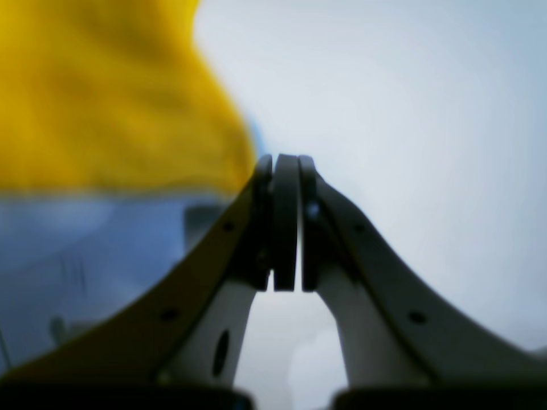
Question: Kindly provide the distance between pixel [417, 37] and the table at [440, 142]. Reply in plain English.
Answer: I'd say 5.8 centimetres.

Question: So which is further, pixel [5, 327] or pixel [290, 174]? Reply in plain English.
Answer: Pixel [5, 327], by depth.

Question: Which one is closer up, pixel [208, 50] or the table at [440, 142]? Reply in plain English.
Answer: Pixel [208, 50].

